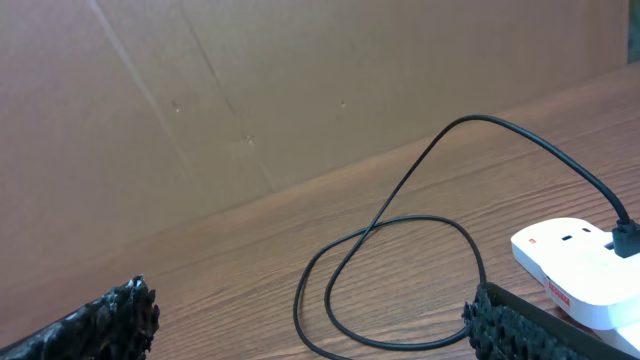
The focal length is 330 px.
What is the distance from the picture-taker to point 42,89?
0.60 meters

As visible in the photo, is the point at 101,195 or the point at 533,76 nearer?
the point at 533,76

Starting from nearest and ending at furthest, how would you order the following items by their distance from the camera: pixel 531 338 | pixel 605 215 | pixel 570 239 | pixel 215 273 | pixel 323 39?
pixel 531 338
pixel 570 239
pixel 605 215
pixel 215 273
pixel 323 39

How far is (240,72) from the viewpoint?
0.58m

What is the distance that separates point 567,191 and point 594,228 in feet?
0.28

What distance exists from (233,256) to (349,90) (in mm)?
346

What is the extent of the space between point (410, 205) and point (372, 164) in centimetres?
17.1

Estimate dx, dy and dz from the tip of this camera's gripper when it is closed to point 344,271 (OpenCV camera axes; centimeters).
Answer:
(3.2, 7.5, 28.7)

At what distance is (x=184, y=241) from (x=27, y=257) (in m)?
0.46

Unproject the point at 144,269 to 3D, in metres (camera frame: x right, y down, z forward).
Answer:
(-0.319, 0.168, 0.596)

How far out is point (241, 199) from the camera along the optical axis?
2.234ft

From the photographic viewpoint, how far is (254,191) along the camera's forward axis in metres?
0.67

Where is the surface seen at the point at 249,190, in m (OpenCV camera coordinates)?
(-0.140, 0.025, 0.671)

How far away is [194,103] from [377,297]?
1.566ft

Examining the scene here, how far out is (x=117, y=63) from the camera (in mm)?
580

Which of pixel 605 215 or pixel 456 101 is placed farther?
pixel 456 101

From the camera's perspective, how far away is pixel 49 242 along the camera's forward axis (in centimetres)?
74.8

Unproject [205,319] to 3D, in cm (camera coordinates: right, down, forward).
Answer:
(-14.0, 17.7, 40.4)

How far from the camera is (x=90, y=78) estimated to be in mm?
593

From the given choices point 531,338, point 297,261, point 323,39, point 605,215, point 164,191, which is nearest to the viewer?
point 531,338

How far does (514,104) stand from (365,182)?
308 millimetres

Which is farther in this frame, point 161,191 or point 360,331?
point 161,191

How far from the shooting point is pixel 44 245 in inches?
29.65

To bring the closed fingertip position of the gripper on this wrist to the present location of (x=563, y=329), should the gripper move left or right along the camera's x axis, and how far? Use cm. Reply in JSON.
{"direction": "right", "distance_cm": 5.0}

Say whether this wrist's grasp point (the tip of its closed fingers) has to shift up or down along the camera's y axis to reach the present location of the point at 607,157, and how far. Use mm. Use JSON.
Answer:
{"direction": "up", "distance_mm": 59}

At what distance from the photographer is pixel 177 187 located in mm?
676

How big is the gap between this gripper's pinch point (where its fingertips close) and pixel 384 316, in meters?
0.24
